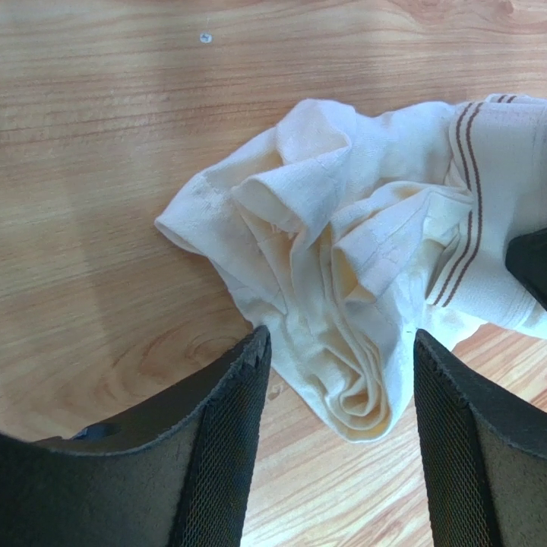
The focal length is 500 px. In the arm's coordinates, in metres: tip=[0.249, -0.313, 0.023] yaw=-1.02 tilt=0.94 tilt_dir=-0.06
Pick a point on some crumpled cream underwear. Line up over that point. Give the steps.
Crumpled cream underwear: at (361, 228)
Going straight down, the gripper lands at: (338, 341)
Offset right in the picture ≈ 0.001 m
Offset up in the picture ≈ 0.034 m
Picture right, in the arm's axes = (cos(yaw), sin(yaw)) = (cos(-1.02), sin(-1.02)) = (0.523, -0.852)
Picture up, in the arm's axes = (-sin(yaw), cos(yaw)) = (0.852, 0.523)
Move = offset right × picture right + offset up × picture up = 0.001 × (0.523, -0.852) + 0.034 × (0.852, 0.523) = (0.029, 0.017) m
Target = tip + move = (0.249, -0.313) + (0.029, 0.017) = (0.278, -0.296) m
Length of the move = √(0.029² + 0.017²) = 0.034 m
Lined up before the move (within 0.02 m)? 0.034 ≥ 0.02, so no
